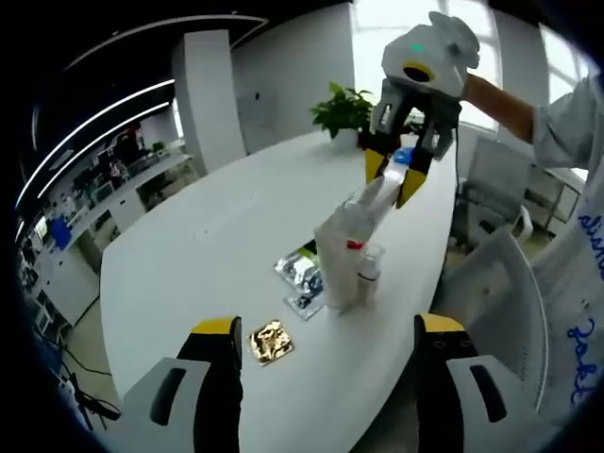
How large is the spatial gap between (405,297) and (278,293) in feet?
0.75

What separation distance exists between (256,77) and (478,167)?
120.94 inches

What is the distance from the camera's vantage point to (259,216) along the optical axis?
561 millimetres

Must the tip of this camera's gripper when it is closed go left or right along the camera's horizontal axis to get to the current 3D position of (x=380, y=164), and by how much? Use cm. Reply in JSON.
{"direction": "right", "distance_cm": 6.3}

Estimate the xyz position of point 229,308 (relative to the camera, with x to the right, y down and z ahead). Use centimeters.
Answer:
(-17.2, 14.1, 32.8)

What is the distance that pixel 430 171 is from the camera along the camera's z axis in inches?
29.07

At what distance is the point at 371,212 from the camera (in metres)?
0.13

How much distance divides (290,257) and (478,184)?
1.34 m

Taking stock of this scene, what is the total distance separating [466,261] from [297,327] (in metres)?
0.31

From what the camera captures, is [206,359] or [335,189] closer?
[206,359]

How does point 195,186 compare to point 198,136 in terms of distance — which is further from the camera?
point 198,136

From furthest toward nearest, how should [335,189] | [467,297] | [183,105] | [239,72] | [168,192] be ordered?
[168,192]
[239,72]
[183,105]
[335,189]
[467,297]

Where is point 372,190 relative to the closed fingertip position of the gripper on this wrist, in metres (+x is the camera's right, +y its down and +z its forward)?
(0.044, -0.086, 0.035)

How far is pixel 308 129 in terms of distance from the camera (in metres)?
2.49

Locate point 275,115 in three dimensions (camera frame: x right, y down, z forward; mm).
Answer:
(-692, -1739, 2549)

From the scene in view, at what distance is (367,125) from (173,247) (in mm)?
1024

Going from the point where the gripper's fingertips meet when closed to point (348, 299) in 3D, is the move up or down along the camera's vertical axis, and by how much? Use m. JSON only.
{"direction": "down", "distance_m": 0.054}

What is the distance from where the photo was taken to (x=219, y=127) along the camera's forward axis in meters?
2.13

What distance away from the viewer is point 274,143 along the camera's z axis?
113.93 inches

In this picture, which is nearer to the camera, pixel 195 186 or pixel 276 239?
pixel 276 239

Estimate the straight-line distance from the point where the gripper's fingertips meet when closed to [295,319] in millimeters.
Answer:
208

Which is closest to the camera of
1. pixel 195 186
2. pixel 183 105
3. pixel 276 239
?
pixel 276 239

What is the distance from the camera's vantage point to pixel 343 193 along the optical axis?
2.035ft

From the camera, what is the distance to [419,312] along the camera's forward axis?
0.29 meters

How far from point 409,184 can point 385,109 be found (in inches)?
3.20

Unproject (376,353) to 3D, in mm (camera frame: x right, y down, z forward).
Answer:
(80, 176, 247)

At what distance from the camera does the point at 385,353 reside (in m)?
0.24
